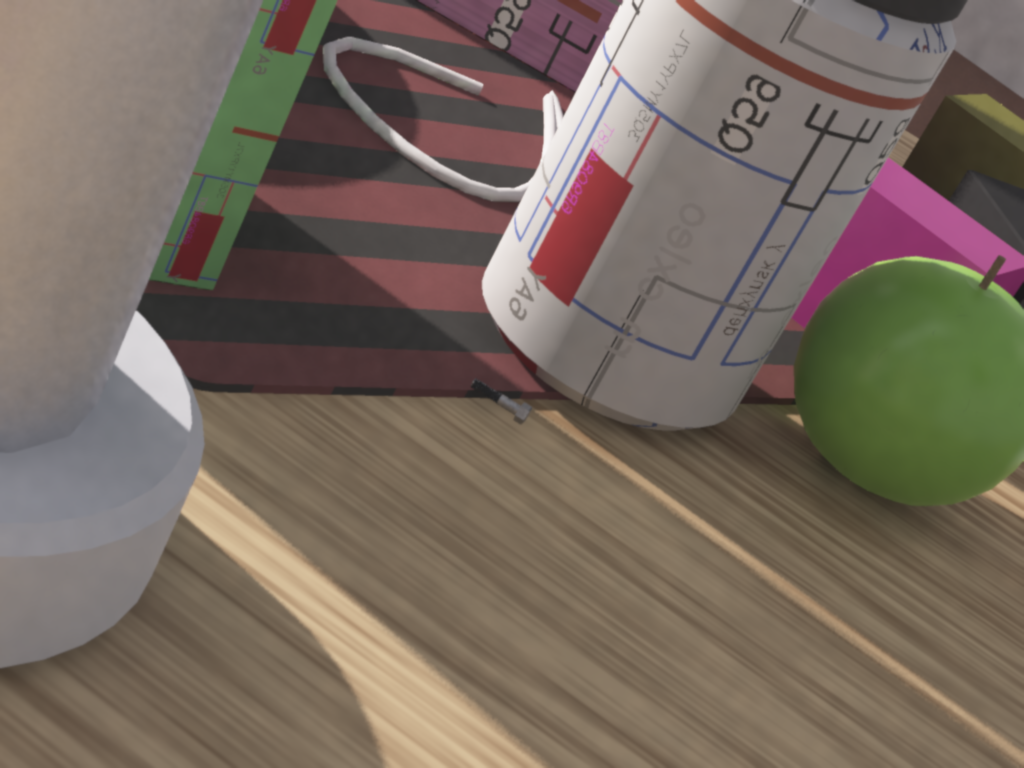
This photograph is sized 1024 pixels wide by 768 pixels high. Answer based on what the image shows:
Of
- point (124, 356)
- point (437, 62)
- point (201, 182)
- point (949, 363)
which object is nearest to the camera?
point (124, 356)

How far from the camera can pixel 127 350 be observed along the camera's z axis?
0.39 metres

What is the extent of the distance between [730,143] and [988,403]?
10.7 cm

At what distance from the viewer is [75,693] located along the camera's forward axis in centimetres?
36.0

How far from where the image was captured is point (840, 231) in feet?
1.69

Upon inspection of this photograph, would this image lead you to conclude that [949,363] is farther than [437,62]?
No

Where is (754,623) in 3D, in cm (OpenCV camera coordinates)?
(5.9, 5.8, 48.1)

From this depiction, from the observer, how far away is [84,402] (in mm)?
359

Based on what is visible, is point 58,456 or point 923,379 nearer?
point 58,456

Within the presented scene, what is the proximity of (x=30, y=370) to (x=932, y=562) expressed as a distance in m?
0.29

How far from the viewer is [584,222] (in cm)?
50.6

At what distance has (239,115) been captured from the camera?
18.20 inches

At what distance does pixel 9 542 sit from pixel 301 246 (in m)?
0.21

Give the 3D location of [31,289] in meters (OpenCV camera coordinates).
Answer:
(-0.080, -0.016, 0.330)

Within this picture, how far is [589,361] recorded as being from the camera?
0.52 meters

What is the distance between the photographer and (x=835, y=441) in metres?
0.54

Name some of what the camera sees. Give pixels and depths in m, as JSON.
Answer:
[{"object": "bolt", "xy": [503, 401], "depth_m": 0.504}]

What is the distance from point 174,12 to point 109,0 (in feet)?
0.04
